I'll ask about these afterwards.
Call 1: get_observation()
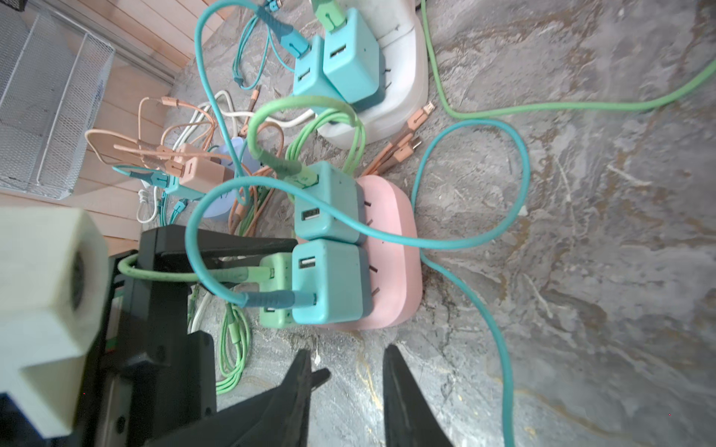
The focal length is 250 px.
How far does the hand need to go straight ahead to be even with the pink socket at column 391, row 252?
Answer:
6.6 cm
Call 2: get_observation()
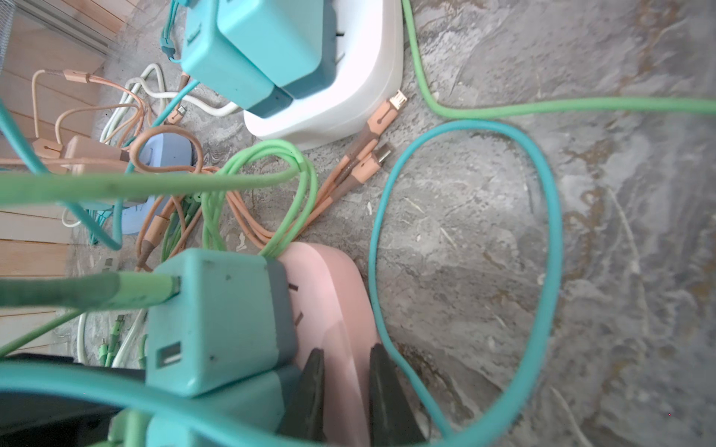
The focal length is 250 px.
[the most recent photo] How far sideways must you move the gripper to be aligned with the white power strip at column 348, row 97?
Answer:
right 0.6 cm
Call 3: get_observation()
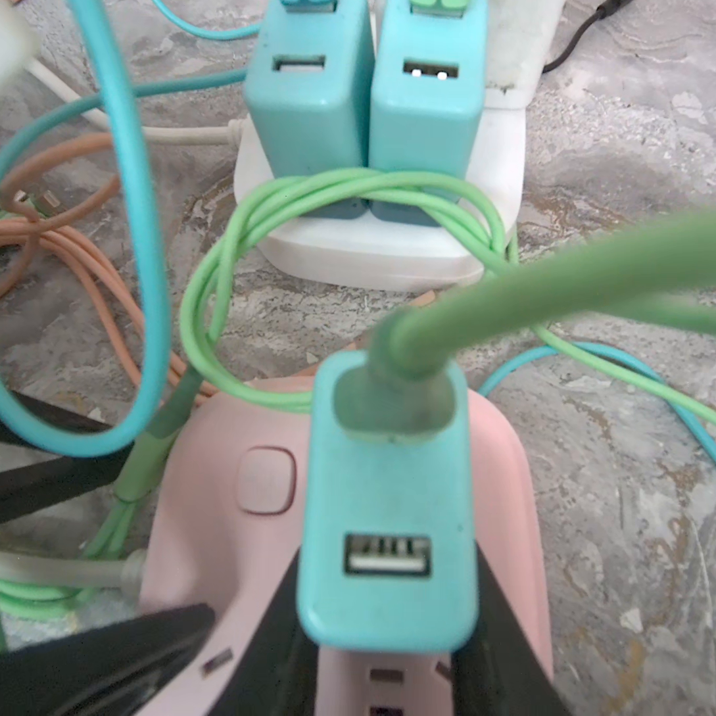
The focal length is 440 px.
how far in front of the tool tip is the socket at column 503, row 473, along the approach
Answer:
1.9 cm
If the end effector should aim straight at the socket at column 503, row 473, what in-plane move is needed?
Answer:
right 3.4 cm, up 0.4 cm
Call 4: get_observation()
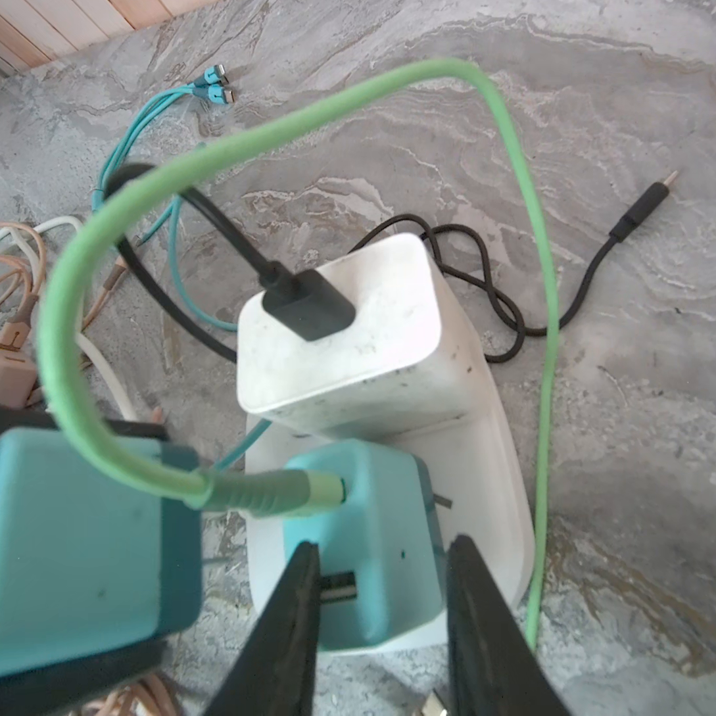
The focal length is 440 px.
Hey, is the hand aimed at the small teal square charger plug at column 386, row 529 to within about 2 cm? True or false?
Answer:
true
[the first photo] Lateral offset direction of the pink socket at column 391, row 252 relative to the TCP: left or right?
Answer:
right
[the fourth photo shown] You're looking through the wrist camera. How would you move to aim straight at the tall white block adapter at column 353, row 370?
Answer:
left 0.3 cm, up 3.3 cm
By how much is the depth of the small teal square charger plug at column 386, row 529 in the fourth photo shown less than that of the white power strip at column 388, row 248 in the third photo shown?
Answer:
4.5 cm
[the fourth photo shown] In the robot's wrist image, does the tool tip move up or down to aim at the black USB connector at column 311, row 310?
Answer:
up
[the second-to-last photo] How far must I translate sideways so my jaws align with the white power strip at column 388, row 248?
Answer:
right 0.6 cm
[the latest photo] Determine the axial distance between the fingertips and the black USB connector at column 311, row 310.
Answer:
2.4 cm
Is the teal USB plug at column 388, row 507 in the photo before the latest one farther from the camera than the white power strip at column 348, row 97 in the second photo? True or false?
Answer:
false
